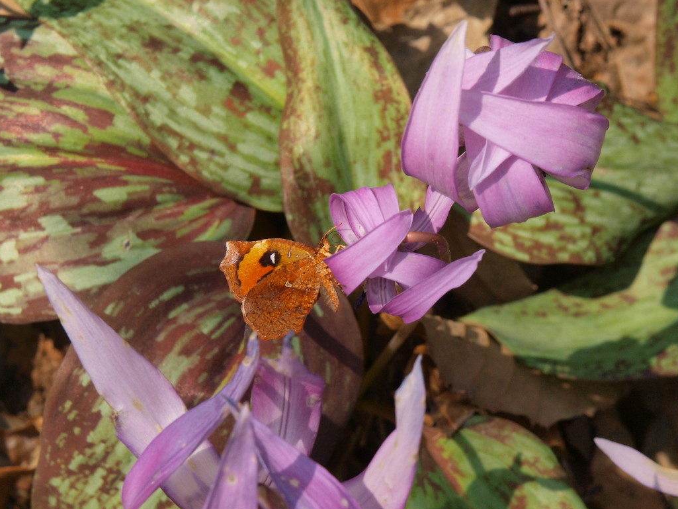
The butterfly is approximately 1 in in width.
